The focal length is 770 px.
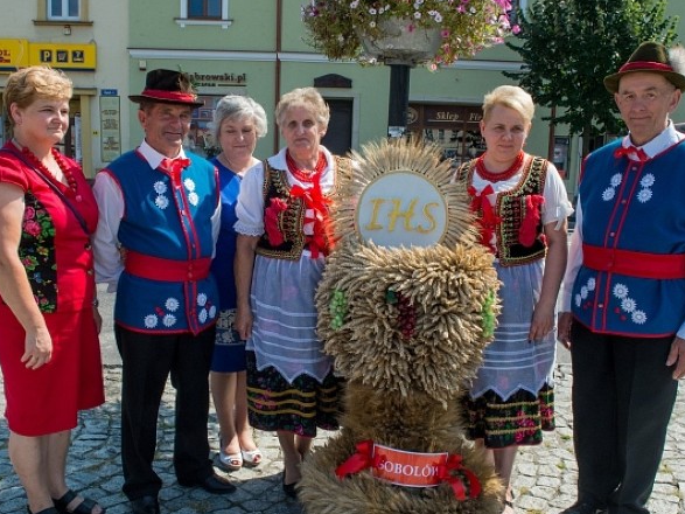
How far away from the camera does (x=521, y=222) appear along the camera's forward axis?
10.3 ft

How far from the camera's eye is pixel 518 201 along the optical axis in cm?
313

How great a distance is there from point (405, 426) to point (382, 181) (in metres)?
0.97

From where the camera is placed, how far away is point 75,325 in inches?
120

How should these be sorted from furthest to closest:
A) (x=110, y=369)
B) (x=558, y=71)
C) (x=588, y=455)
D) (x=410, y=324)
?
(x=558, y=71), (x=110, y=369), (x=588, y=455), (x=410, y=324)

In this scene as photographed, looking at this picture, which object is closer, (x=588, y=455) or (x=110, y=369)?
(x=588, y=455)

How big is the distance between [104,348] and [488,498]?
160 inches

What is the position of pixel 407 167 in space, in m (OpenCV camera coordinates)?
(0.25, -0.35, 2.99)

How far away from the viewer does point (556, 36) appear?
54.5ft

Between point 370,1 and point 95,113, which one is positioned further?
point 95,113

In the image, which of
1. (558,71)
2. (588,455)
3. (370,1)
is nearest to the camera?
(588,455)

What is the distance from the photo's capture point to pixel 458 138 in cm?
1913

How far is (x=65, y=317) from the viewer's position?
300 cm

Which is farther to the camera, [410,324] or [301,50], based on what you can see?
[301,50]

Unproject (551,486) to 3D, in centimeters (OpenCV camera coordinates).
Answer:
(102, 112, 373)

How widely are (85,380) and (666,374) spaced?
2371mm

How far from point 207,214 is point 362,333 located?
0.96m

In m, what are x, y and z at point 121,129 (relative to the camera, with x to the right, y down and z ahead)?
(-5.38, -3.11, 18.63)

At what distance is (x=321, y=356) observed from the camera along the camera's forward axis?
3.30m

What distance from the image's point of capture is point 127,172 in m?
3.16

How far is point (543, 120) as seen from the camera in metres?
18.8

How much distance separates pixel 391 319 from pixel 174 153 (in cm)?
123

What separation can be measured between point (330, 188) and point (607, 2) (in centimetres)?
1495
